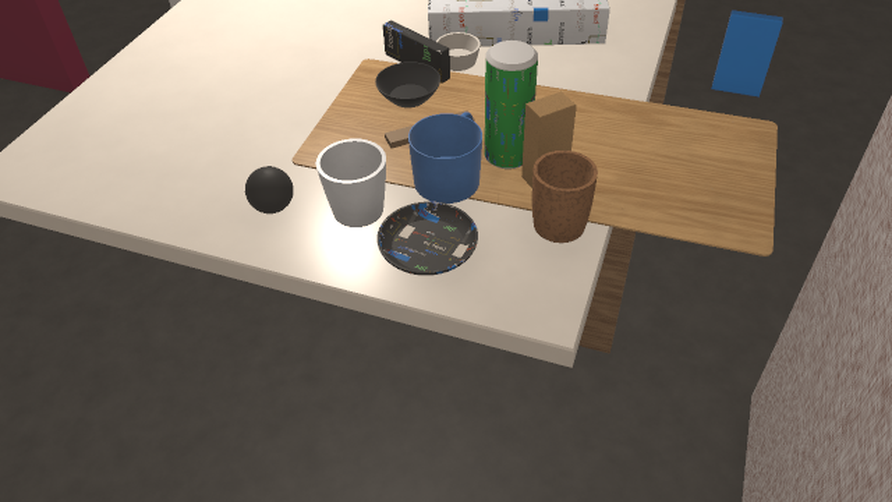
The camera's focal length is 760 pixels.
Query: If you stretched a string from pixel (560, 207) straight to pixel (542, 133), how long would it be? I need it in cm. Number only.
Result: 8.8
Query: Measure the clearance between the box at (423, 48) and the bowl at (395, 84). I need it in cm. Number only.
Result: 0.8
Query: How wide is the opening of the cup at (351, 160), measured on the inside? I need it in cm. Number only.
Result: 6.2
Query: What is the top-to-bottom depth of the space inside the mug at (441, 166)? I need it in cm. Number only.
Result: 5.6
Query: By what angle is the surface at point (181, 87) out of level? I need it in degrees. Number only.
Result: 0
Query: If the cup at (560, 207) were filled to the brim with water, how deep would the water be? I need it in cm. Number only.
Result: 7.1
